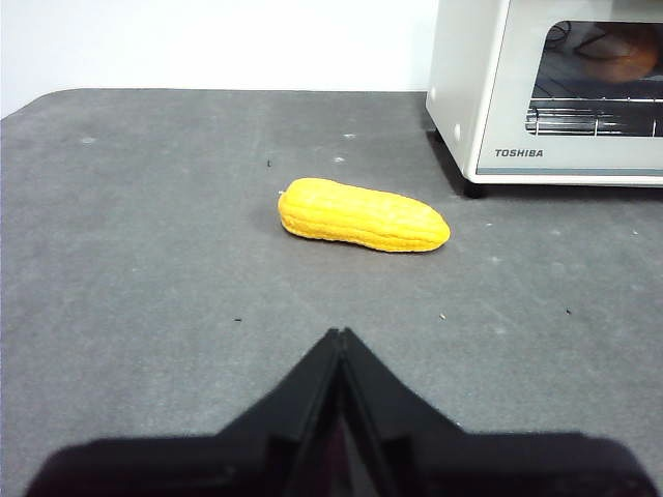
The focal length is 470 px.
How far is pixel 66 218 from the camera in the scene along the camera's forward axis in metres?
0.396

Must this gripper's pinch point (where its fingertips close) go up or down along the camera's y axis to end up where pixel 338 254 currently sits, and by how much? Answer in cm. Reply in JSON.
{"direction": "up", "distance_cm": 2.6}

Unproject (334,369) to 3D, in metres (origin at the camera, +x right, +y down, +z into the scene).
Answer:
(-0.001, 0.027, 0.105)

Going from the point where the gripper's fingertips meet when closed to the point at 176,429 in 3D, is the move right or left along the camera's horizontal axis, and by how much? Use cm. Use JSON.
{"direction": "left", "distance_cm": 8.2}

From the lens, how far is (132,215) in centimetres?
40.2

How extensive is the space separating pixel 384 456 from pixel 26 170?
523 mm

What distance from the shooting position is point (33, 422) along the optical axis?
0.235 metres

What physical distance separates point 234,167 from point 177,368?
0.891ft

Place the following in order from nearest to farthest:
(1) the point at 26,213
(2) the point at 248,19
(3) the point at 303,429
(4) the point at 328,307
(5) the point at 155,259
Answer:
(3) the point at 303,429, (4) the point at 328,307, (5) the point at 155,259, (1) the point at 26,213, (2) the point at 248,19

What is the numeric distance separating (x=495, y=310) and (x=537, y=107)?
0.177 meters

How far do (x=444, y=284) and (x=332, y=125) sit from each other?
33.2 centimetres

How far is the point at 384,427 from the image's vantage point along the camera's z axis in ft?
0.261

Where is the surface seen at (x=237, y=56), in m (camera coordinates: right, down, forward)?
(-0.149, -0.284, 0.696)

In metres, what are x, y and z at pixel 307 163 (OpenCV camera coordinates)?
(-0.034, -0.092, 0.503)

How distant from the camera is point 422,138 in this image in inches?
22.51

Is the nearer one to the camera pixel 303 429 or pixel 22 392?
pixel 303 429

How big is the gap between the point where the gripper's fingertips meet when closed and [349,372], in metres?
0.021

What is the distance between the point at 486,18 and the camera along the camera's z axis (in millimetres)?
364

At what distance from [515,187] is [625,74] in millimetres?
132

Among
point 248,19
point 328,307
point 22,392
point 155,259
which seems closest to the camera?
point 22,392

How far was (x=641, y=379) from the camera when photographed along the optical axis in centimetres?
26.8

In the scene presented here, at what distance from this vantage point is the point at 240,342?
284 millimetres

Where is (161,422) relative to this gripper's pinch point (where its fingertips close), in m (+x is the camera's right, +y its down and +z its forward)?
(-0.090, 0.058, 0.114)

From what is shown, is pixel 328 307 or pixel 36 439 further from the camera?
pixel 328 307

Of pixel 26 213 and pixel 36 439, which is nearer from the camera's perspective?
pixel 36 439

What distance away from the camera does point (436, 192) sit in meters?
0.453

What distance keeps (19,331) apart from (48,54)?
54.8 centimetres
